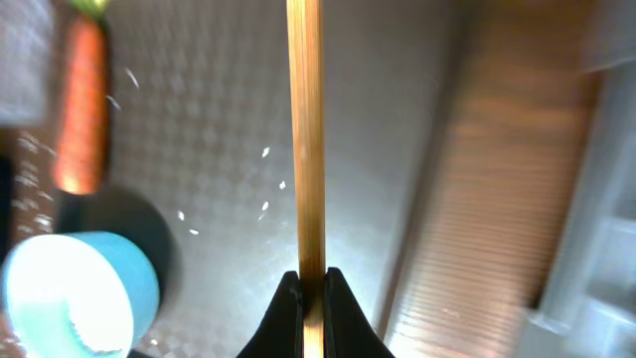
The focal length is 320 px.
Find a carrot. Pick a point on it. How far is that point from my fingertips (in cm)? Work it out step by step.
Where the fingertips would meet: pixel (314, 295), depth: about 9.5 cm
Carrot: pixel (80, 162), depth: about 25.1 cm
Forward = object depth - fingertip depth = 25.1 - 9.5 = 15.6 cm
Right of the fingertips: about -18.4 cm
Down from the fingertips: about -4.6 cm
Straight-line distance = sqrt(forward^2 + right^2 + down^2) = sqrt(15.6^2 + (-18.4)^2 + (-4.6)^2) = 24.6 cm
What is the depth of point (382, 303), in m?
0.233
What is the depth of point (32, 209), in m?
0.302
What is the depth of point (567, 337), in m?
0.206
